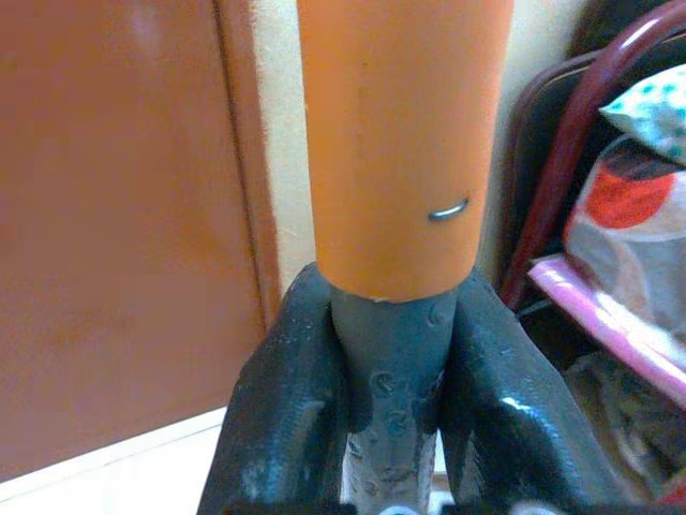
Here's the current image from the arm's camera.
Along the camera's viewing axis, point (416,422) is 3.0 in out.
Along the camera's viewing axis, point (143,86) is 21.4 in out.
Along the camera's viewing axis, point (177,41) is 20.8 in out.
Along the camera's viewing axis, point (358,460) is 3.3 in out.
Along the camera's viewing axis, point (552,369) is 2.4 in out.
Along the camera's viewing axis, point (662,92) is 23.3 in out.
